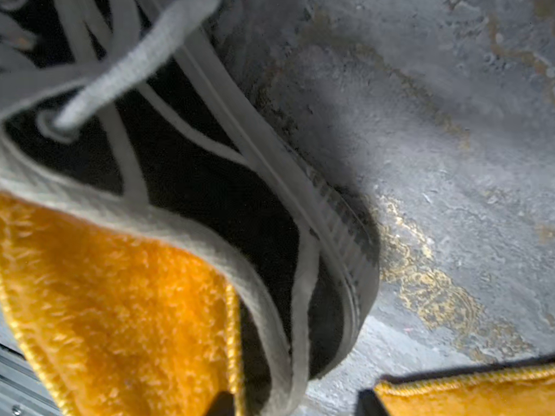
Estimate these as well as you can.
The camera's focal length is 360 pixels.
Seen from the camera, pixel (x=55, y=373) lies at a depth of 123 mm.
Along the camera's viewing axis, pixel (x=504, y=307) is 154 mm out.
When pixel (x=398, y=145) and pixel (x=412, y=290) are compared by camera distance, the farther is pixel (x=412, y=290).
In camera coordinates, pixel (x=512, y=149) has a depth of 129 mm.
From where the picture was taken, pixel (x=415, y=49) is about 128 mm away.
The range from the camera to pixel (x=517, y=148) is 128 mm.
